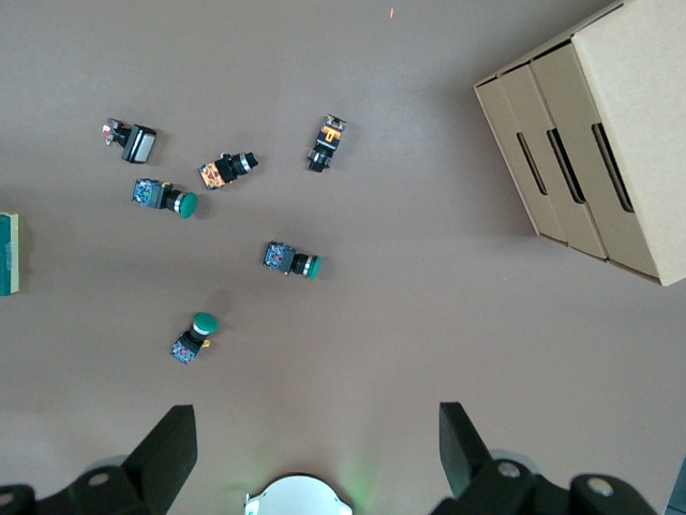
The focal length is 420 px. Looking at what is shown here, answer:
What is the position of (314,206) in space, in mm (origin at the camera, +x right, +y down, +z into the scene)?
(-45, -77, 610)

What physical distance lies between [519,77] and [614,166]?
146 mm

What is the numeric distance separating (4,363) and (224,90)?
0.557m

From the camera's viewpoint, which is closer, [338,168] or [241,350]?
[338,168]

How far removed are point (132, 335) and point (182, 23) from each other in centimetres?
46.3

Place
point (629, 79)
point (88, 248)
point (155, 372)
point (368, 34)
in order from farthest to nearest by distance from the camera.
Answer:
point (155, 372)
point (88, 248)
point (368, 34)
point (629, 79)

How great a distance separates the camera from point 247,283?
63.6cm

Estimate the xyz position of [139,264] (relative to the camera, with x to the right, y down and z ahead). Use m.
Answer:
(-0.311, 0.008, 0.625)

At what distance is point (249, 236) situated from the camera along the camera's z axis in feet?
2.028

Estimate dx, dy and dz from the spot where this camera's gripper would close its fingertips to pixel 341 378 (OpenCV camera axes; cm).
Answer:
(0.4, 13.5, 51.7)

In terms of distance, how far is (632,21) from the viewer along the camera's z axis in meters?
0.328

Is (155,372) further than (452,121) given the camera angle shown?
Yes

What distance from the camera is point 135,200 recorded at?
0.577 m

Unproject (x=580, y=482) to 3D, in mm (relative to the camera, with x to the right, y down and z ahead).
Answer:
(56, 53, 98)

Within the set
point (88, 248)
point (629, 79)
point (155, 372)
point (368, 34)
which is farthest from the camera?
point (155, 372)

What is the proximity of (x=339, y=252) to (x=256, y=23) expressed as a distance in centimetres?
33.3

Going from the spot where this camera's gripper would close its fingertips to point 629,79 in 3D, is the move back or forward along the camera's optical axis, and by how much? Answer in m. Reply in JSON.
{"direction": "forward", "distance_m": 0.174}

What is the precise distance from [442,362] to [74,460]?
648mm

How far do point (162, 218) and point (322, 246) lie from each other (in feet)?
0.782

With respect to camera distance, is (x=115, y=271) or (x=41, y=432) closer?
(x=115, y=271)

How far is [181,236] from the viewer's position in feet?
2.019

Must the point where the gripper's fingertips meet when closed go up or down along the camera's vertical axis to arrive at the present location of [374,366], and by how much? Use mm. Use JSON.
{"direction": "down", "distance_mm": 115}

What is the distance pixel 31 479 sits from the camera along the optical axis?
70.9 cm

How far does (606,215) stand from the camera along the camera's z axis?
416 millimetres

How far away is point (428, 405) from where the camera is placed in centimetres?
69.8

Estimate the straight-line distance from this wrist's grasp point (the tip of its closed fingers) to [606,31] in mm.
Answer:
367

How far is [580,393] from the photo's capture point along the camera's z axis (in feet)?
2.296
